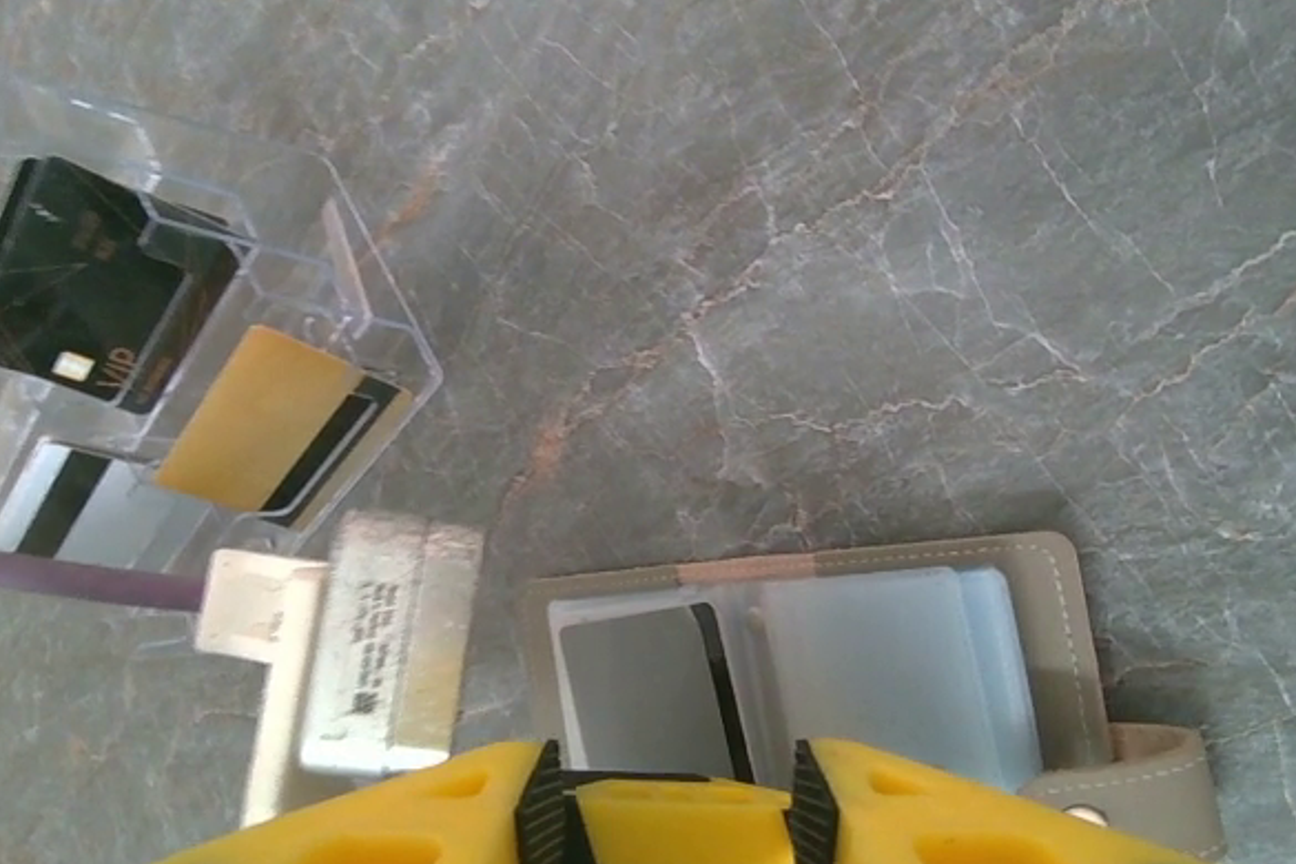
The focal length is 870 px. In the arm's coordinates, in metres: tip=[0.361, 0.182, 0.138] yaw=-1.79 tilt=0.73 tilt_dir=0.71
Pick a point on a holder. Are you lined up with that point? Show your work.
Holder: pixel (887, 661)
Going straight down, the gripper lands at: (972, 604)
Gap right in the image: about -0.019 m
Gap up in the image: about -0.016 m
Image right, in the arm's axes = (cos(yaw), sin(yaw)) = (cos(-1.79), sin(-1.79)) = (-0.217, -0.976)
Image up, in the arm's axes = (-sin(yaw), cos(yaw)) = (0.976, -0.217)
Move = gap right * image right + gap up * image up = -0.019 * (-0.217, -0.976) + (-0.016) * (0.976, -0.217) = (-0.011, 0.022) m
Target = tip + move = (0.361, 0.182) + (-0.011, 0.022) = (0.350, 0.204) m
Length of the move = sqrt((-0.011)^2 + 0.022^2) = 0.025 m
Lined up (within 0.02 m)? 0.025 >= 0.02, so no
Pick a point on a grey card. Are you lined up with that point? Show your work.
Grey card: pixel (632, 692)
Going straight down, the gripper lands at: (972, 604)
Gap right in the image: about -0.090 m
Gap up in the image: about -0.036 m
Image right, in the arm's axes = (cos(yaw), sin(yaw)) = (cos(-1.79), sin(-1.79)) = (-0.217, -0.976)
Image up, in the arm's axes = (-sin(yaw), cos(yaw)) = (0.976, -0.217)
Move = gap right * image right + gap up * image up = -0.090 * (-0.217, -0.976) + (-0.036) * (0.976, -0.217) = (-0.016, 0.096) m
Target = tip + move = (0.361, 0.182) + (-0.016, 0.096) = (0.345, 0.278) m
Length of the move = sqrt((-0.016)^2 + 0.096^2) = 0.097 m
Lined up (within 0.02 m)? 0.097 >= 0.02, so no
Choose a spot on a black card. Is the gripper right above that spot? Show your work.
Black card: pixel (89, 293)
Going straight down, the gripper lands at: (972, 604)
Gap right in the image: about -0.245 m
Gap up in the image: about 0.076 m
Image right, in the arm's axes = (cos(yaw), sin(yaw)) = (cos(-1.79), sin(-1.79)) = (-0.217, -0.976)
Image up, in the arm's axes = (-sin(yaw), cos(yaw)) = (0.976, -0.217)
Move = gap right * image right + gap up * image up = -0.245 * (-0.217, -0.976) + 0.076 * (0.976, -0.217) = (0.127, 0.223) m
Target = tip + move = (0.361, 0.182) + (0.127, 0.223) = (0.488, 0.405) m
Length of the move = sqrt(0.127^2 + 0.223^2) = 0.257 m
Lined up (within 0.02 m)? 0.257 >= 0.02, so no
